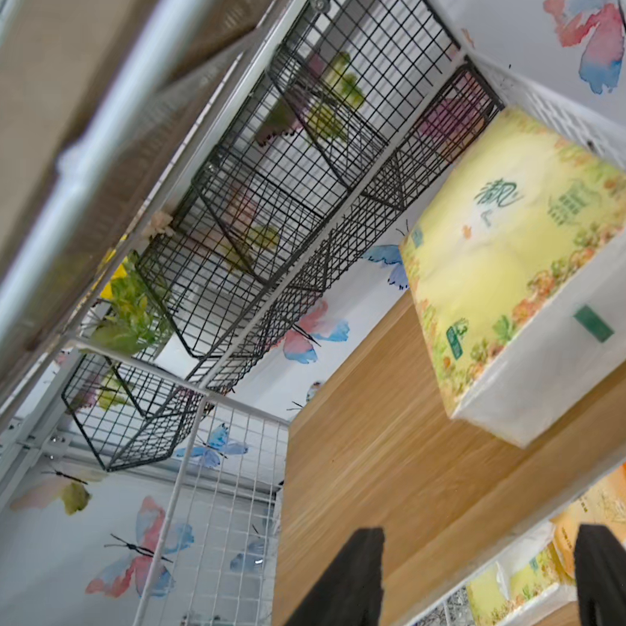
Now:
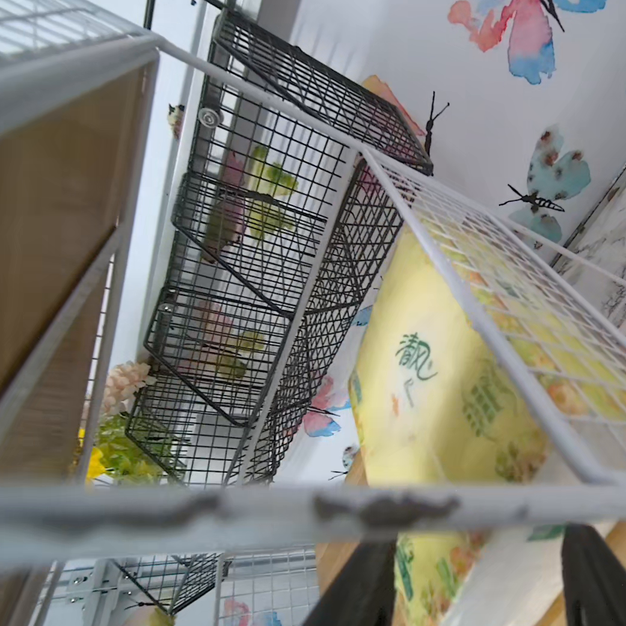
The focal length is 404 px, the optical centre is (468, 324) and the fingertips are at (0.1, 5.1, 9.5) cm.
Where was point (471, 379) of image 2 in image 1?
[560, 192]
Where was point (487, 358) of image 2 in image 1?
[579, 176]
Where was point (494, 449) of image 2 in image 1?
[575, 229]
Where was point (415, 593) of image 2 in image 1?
[464, 351]
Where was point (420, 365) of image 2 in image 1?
[503, 198]
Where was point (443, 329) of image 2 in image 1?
[534, 169]
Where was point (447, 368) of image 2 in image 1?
[534, 192]
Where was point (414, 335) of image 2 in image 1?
[499, 180]
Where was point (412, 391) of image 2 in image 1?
[490, 217]
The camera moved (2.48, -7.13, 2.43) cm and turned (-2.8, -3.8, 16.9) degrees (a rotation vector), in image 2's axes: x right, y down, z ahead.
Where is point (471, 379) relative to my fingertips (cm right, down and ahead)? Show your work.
Match in image 1: (560, 192)
Lens distortion: small
With the camera's turn undone = (560, 192) rotated by (2.8, 3.8, -16.9) degrees = (543, 142)
Shift in y = 142 - 379 = -237 px
Pixels from centre = 142 - 324 = -182 px
Depth = (focal length * move down - pixels from centre * move ahead) / shift = (404 * (-7.13) - (-182) * 2.43) / (-237) = (-2880.52 - (-442.26)) / (-237) = -2438.26 / (-237) = 10.3 cm
Right of the camera = (x - centre x) * depth / focal length = (471 - 468) * 10.3 / 404 = 0.1 cm
Down from the camera = (y - centre y) * depth / focal length = (379 - 324) * 10.3 / 404 = 1.4 cm
From the fingertips = (right, down, depth) - fingertips = (0.1, 1.4, 10.3) - (0.1, 5.1, 9.5) = (0.0, -3.7, 0.8) cm
Between the fingers? no
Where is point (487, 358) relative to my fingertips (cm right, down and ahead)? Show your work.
Match in image 1: (579, 176)
Lens distortion: small
With the camera's turn undone = (579, 176) rotated by (2.8, 3.8, -16.9) degrees = (558, 120)
Shift in y = 120 - 358 = -238 px
Pixels from centre = 120 - 324 = -204 px
Depth = (focal length * move down - pixels from centre * move ahead) / shift = (404 * (-7.13) - (-204) * 2.43) / (-238) = (-2880.52 - (-495.72)) / (-238) = -2384.8 / (-238) = 10.0 cm
Right of the camera = (x - centre x) * depth / focal length = (487 - 468) * 10.0 / 404 = 0.5 cm
Down from the camera = (y - centre y) * depth / focal length = (358 - 324) * 10.0 / 404 = 0.8 cm
From the fingertips = (right, down, depth) - fingertips = (0.5, 0.8, 10.0) - (0.1, 5.1, 9.5) = (0.4, -4.3, 0.5) cm
Between the fingers? no
